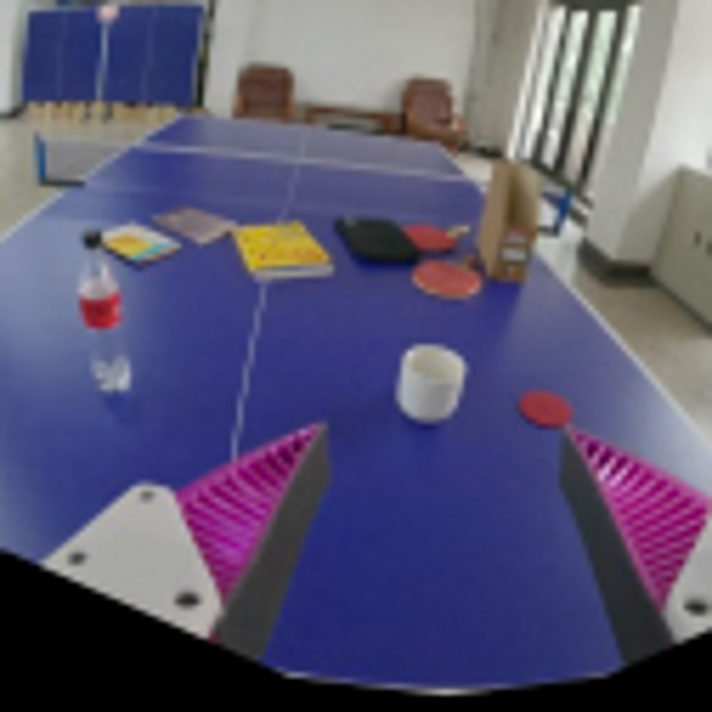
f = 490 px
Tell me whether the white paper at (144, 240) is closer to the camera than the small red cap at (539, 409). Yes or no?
No.
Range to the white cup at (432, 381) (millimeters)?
659
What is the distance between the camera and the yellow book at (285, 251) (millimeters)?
1113
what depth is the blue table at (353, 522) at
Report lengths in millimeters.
560
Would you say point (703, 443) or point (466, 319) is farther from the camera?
point (466, 319)
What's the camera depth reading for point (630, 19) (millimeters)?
3320
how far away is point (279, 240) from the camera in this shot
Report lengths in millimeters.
1169
